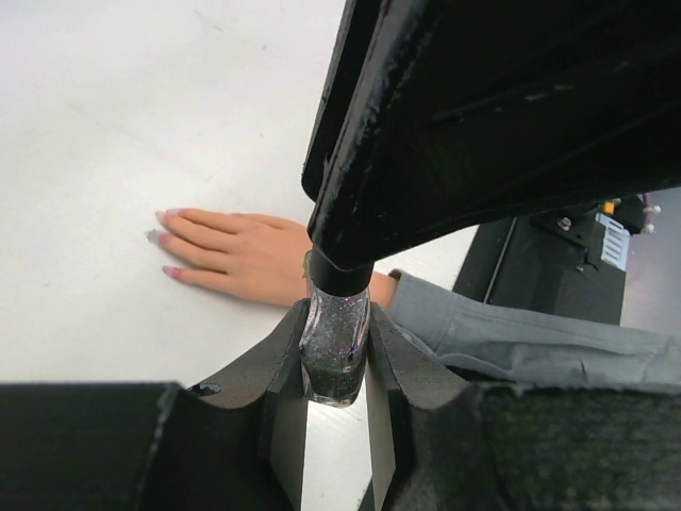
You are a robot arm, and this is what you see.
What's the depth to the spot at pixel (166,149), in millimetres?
About 432 millimetres.
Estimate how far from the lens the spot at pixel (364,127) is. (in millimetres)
Maybe 63 millimetres.
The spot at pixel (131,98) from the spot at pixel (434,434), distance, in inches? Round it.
It comes to 20 inches.
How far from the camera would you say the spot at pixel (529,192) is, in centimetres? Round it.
I'd say 7 centimetres.
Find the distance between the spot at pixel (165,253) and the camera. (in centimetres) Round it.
Looks like 37 centimetres.
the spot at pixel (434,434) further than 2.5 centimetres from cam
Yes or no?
yes
